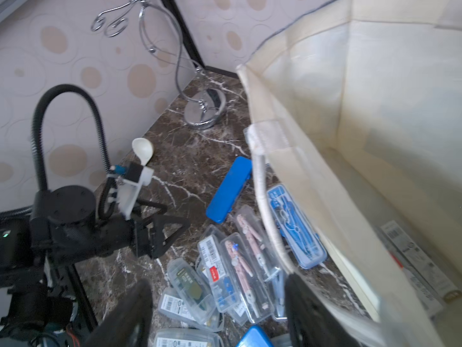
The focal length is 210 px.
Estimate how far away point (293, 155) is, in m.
0.21
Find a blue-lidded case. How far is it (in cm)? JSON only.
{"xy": [306, 246], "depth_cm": 38.2}
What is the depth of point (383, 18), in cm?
22.5
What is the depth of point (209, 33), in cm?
68.9
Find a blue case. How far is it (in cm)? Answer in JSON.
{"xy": [238, 175], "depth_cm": 50.6}
